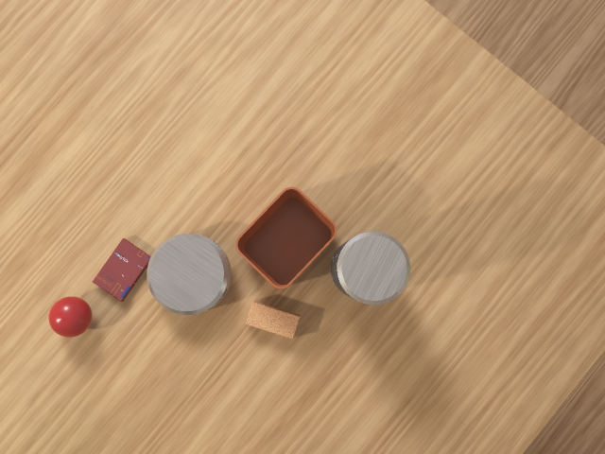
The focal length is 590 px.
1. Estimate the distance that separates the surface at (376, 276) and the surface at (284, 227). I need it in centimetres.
15.7
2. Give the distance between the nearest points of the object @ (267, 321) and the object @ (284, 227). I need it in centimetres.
2.3
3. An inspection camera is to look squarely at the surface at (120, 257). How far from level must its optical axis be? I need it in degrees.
90
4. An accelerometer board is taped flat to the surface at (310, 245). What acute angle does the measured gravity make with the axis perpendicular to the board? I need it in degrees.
0
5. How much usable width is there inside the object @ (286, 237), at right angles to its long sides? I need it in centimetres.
6.5
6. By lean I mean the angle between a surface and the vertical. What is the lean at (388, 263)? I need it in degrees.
90
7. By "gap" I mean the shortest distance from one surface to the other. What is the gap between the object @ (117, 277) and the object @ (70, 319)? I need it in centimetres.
2.0
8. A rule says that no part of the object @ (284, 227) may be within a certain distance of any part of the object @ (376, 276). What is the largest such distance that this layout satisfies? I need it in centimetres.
1.1
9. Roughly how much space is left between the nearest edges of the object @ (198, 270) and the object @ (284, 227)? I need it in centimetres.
1.7
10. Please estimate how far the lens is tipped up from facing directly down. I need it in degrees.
4
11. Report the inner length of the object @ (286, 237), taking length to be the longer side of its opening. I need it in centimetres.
8.3
